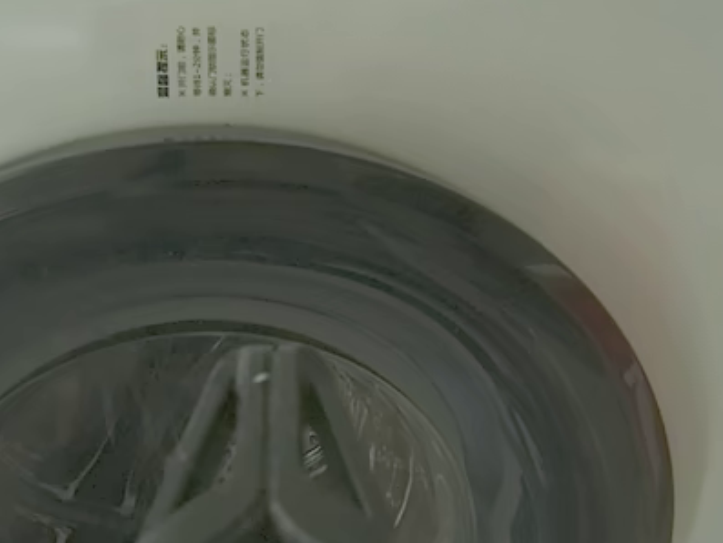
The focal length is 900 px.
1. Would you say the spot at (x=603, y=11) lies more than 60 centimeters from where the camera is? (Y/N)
N.
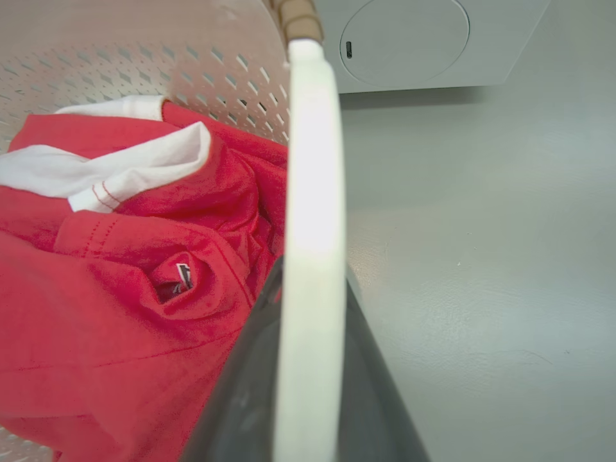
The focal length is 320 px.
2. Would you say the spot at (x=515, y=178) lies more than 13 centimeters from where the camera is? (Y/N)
Y.
